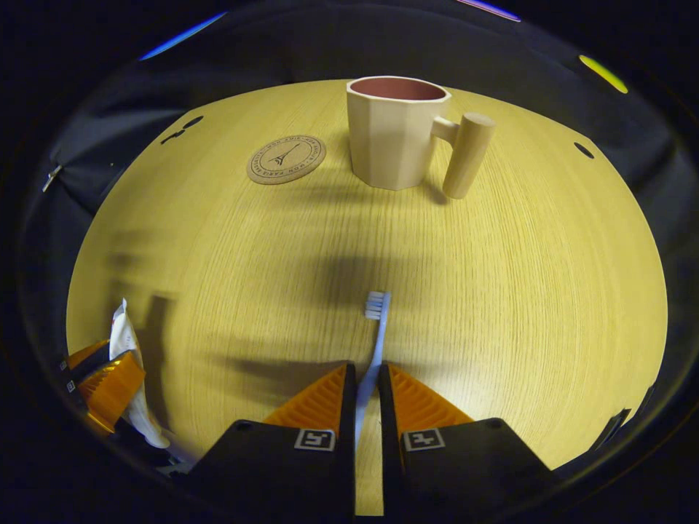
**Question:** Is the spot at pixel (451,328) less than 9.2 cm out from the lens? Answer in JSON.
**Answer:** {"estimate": false}

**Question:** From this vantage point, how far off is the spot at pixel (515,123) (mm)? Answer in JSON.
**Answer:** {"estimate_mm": 228}

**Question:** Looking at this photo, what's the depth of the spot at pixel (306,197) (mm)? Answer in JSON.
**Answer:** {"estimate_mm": 188}

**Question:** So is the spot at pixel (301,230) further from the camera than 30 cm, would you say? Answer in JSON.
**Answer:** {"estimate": false}

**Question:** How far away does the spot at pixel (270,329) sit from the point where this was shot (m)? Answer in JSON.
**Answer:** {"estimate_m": 0.147}

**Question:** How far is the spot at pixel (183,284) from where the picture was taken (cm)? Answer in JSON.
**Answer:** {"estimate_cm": 16.7}

